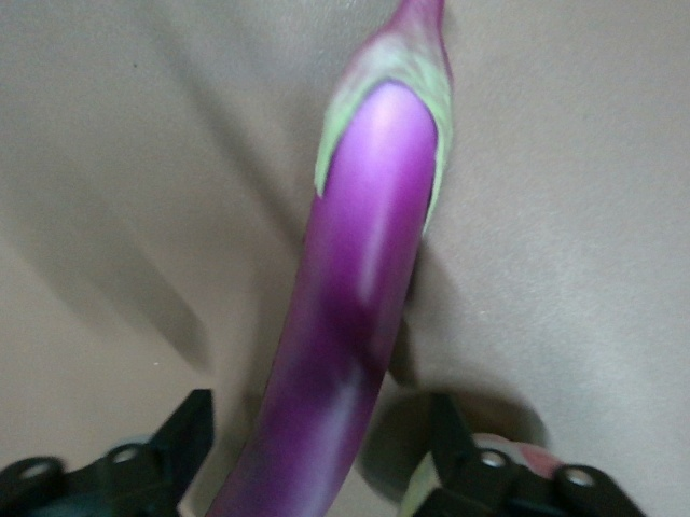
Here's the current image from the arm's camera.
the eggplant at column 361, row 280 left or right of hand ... Right.
